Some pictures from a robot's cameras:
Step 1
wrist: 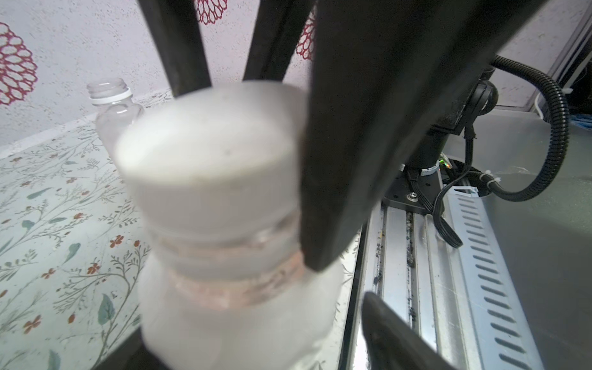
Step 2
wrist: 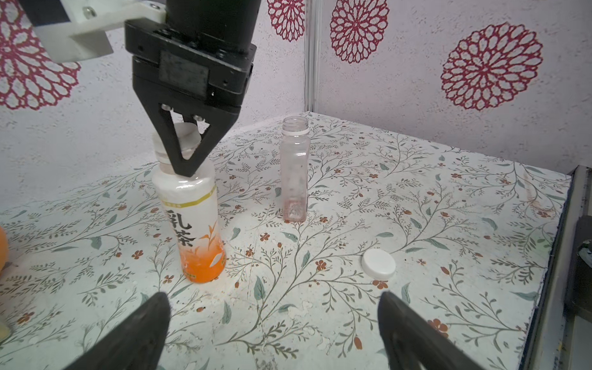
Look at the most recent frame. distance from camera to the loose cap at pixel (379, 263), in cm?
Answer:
29.3
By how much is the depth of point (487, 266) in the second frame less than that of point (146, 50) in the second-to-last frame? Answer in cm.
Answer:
33.7
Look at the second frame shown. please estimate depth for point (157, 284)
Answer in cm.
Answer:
27.3
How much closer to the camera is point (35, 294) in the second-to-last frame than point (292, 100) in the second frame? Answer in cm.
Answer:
66.7
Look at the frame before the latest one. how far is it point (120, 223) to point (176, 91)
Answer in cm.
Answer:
29.0
